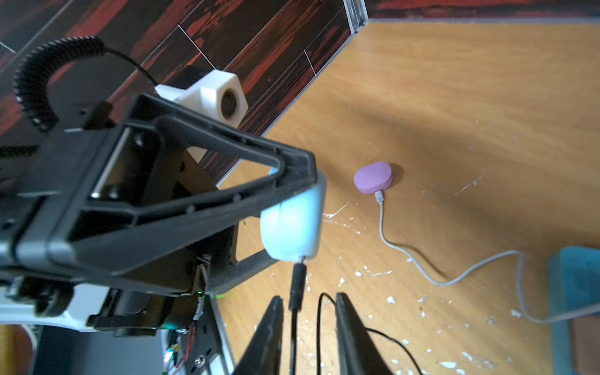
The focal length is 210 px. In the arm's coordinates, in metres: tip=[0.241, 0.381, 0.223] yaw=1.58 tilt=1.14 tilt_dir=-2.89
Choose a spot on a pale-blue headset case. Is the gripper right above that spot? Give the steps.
Pale-blue headset case: pixel (292, 223)
Where the gripper would land: (388, 330)
Offset right in the image ≈ 0.008 m (measured in the arm's xy plane; from this camera angle, the point appears left of the landing spot)
Offset up in the image ≈ 0.025 m
Image right, in the arm's axes = (cos(yaw), sin(yaw)) = (cos(1.58), sin(1.58)) = (-0.009, 1.000)
Image up, in the arm's axes = (-sin(yaw), cos(yaw)) = (-1.000, -0.009)
Move = offset right × image right + offset up × image up = 0.008 × (-0.009, 1.000) + 0.025 × (-1.000, -0.009) = (-0.025, 0.008) m
Goal = tip + move = (0.241, 0.381) + (-0.025, 0.008) = (0.216, 0.389) m
Length of the move = √((-0.025)² + 0.008²) = 0.026 m
Lined up (within 0.02 m)? 0.026 ≥ 0.02, so no
